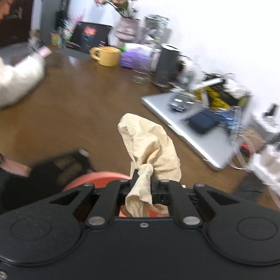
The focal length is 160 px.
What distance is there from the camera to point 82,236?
47mm

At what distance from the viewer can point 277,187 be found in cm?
35.3

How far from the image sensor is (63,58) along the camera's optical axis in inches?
26.63

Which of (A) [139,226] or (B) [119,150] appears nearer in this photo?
(A) [139,226]

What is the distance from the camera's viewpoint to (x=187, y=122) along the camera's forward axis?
0.470 meters

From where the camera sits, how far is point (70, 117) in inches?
15.32

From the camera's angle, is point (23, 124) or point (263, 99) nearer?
point (23, 124)

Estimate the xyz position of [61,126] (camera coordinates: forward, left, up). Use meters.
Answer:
(0.360, 0.193, 0.032)

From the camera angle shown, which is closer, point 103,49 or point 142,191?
point 142,191

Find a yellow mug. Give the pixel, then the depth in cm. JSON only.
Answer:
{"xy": [106, 55], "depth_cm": 64.8}

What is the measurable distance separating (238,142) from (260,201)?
0.713ft

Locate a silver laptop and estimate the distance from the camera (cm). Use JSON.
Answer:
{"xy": [188, 129], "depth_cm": 45.0}

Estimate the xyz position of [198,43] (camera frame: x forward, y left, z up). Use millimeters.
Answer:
(597, -261, 436)

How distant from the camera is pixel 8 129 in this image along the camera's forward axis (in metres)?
0.308

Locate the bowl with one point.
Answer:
(96,178)

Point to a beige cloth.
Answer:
(150, 146)

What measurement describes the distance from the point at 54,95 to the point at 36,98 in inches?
2.52

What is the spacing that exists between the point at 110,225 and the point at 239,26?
72.5cm

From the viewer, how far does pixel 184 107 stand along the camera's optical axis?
50.8cm

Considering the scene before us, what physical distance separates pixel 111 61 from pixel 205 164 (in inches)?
23.51

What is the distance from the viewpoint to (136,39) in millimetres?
782
